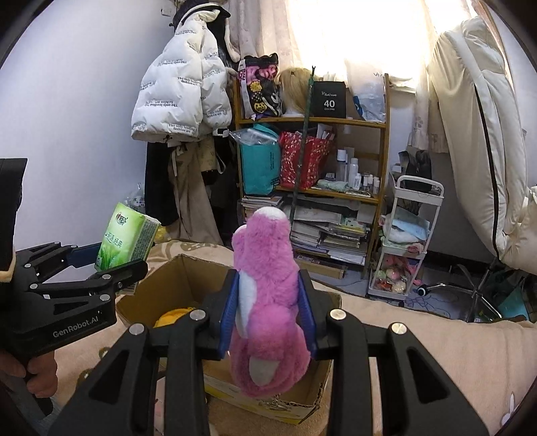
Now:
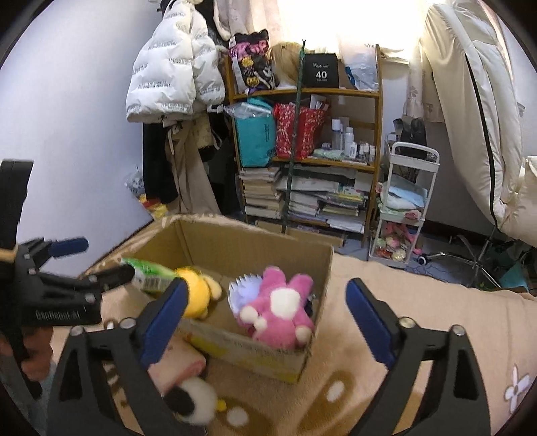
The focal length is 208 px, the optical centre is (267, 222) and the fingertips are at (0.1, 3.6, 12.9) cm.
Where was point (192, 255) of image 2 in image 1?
[193, 290]
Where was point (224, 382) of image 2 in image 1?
[225, 422]
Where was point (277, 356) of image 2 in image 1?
[285, 407]
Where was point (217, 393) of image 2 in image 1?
[218, 432]
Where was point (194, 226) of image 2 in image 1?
[197, 264]
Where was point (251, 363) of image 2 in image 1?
[254, 408]
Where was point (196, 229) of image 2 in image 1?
[199, 266]
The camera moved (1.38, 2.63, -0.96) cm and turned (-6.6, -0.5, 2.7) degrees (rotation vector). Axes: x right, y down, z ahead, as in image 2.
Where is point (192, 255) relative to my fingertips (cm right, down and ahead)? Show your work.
In image 1: (193, 290)
Lens distortion: too large to triangulate
Depth ≈ 34.8 cm
Right of the camera ≈ -13.3 cm
Down from the camera ≈ 5.9 cm
From the fingertips = (right, down, depth) - fingertips = (-13.3, 5.9, 34.8) - (0.1, 3.6, 12.9) = (-13.4, 2.3, 21.9) cm
Between the fingers? no
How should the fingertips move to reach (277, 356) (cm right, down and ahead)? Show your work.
In image 1: (285, 407)
Lens distortion: too large to triangulate
Depth ≈ 14.5 cm
Right of the camera ≈ 0.9 cm
Down from the camera ≈ 11.0 cm
From the fingertips = (right, down, depth) - fingertips = (0.9, 11.0, 14.5) - (0.1, 3.6, 12.9) = (0.8, 7.4, 1.6) cm
Between the fingers? no
